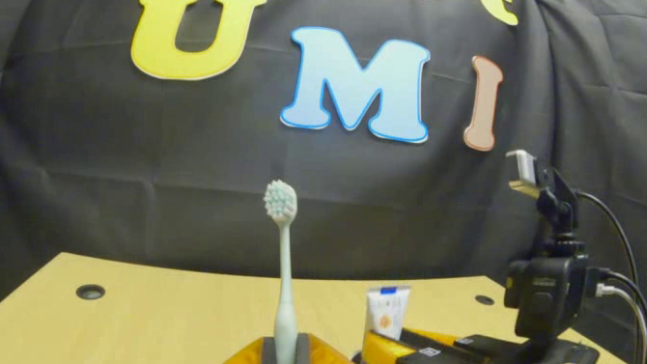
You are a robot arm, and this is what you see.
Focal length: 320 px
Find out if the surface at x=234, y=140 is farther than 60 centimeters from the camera yes
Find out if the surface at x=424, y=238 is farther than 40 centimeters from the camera yes
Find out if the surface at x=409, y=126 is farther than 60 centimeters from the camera yes
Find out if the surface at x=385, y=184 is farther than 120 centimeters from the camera no
